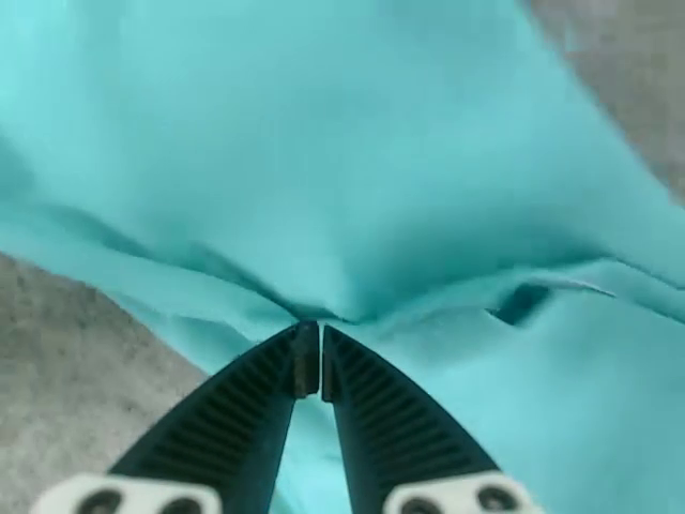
Question: What's the distance to the teal shirt @ x=353, y=161 from the camera position?
A. 14cm B. 45cm C. 25cm D. 82cm
Answer: A

Question: The spot at x=108, y=378 vs the spot at x=198, y=469, which is nearer the lens?
A. the spot at x=108, y=378 B. the spot at x=198, y=469
Answer: B

Question: Tell me the distance from the viewpoint to the spot at x=485, y=250.
A. 25cm B. 14cm
Answer: B

Question: What's the spatial distance between the spot at x=283, y=30 and the teal shirt @ x=353, y=161?
A. 4cm B. 6cm
Answer: A

Question: How far is the spot at x=211, y=162 from me, looking through this camera?
A. 57cm B. 22cm C. 35cm D. 13cm
Answer: D

